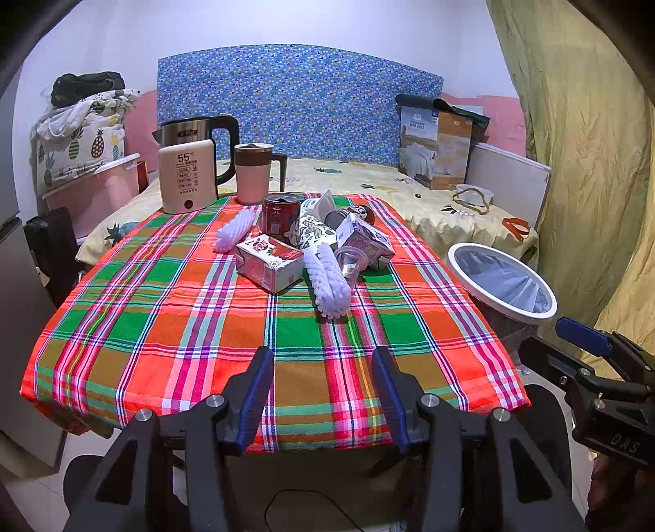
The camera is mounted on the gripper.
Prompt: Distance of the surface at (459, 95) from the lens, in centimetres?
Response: 125.5 centimetres or so.

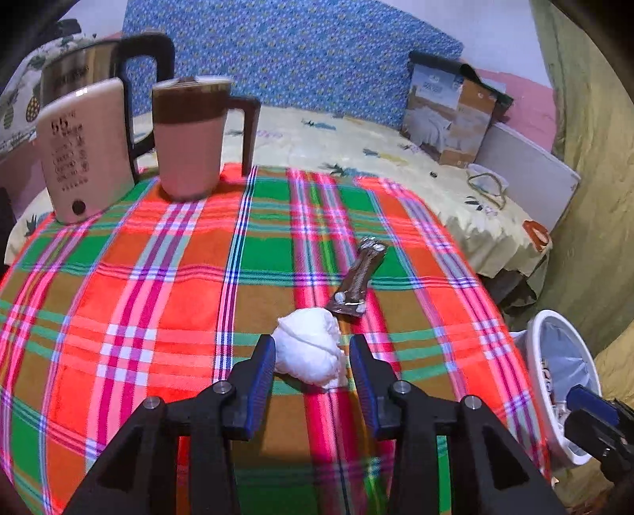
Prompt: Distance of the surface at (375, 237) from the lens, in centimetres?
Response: 24.6 centimetres or so.

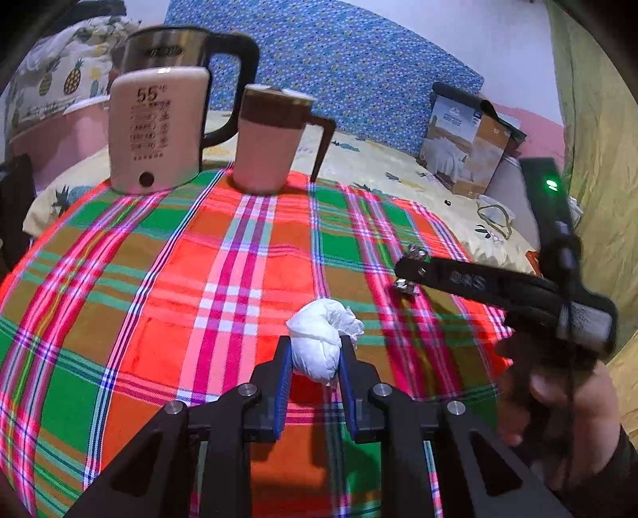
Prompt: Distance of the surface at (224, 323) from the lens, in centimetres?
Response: 15.0 centimetres or so.

